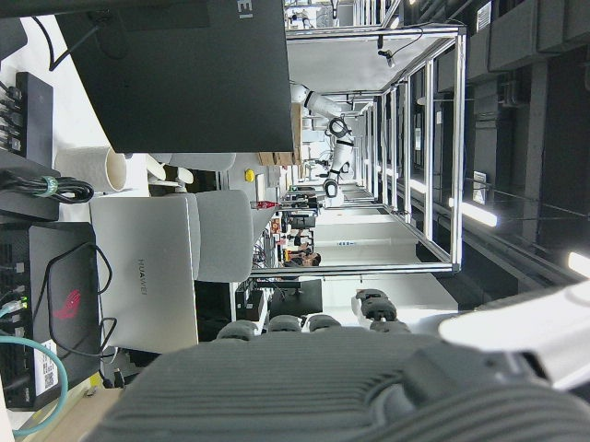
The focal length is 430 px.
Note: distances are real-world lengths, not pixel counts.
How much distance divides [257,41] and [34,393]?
0.582 m

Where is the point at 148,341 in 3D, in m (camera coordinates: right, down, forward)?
(-0.291, 0.231, 0.844)

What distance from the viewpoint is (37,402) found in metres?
0.595

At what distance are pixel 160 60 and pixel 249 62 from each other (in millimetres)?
131

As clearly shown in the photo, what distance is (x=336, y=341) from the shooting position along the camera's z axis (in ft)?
0.345

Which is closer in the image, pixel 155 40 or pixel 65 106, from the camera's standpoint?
pixel 155 40

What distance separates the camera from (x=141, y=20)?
58.6cm

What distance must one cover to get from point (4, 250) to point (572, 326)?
64.7cm

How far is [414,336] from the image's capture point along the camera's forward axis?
10.7 cm

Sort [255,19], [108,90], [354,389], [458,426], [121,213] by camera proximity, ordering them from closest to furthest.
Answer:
[458,426]
[354,389]
[255,19]
[108,90]
[121,213]

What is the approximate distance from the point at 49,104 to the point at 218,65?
29.4 cm

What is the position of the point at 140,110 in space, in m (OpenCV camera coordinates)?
(-0.253, -0.186, 0.694)

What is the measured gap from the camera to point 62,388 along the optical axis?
62.6 centimetres

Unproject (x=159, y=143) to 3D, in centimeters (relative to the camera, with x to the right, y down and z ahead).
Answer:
(-23.7, -14.1, 74.2)

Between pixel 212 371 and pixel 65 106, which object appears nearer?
pixel 212 371

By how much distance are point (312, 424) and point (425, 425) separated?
0.023m

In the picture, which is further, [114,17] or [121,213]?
[121,213]

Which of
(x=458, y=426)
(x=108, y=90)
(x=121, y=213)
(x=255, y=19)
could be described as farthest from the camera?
(x=121, y=213)

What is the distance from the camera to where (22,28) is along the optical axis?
24.84 inches

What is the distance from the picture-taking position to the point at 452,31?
5.779ft

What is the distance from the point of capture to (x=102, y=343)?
811 millimetres

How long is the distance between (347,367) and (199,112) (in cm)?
65.1

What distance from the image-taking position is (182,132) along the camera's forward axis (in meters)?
0.719
